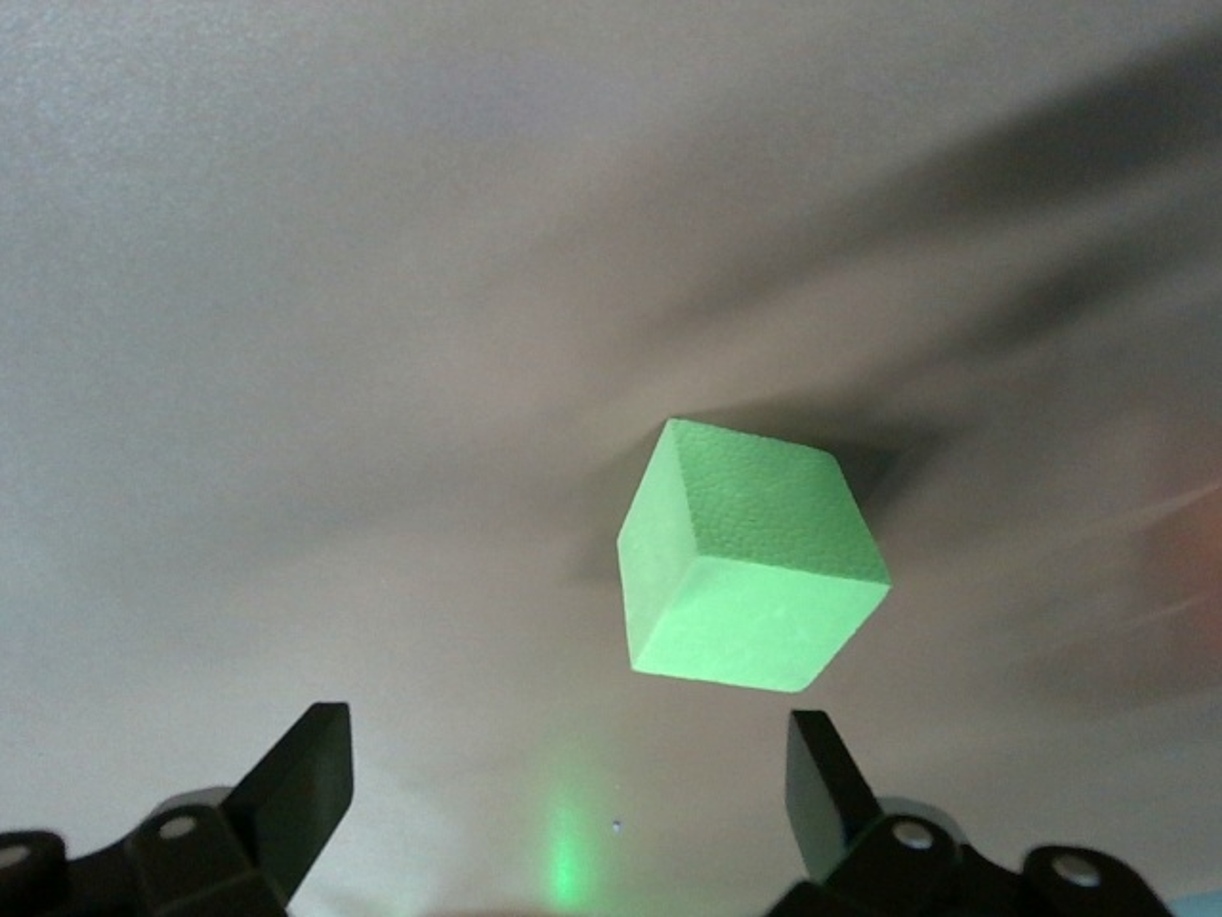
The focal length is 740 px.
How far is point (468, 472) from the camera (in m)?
0.250
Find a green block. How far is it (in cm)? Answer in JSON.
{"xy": [753, 572], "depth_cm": 20.2}
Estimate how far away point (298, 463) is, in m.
0.243
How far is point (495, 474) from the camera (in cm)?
25.1
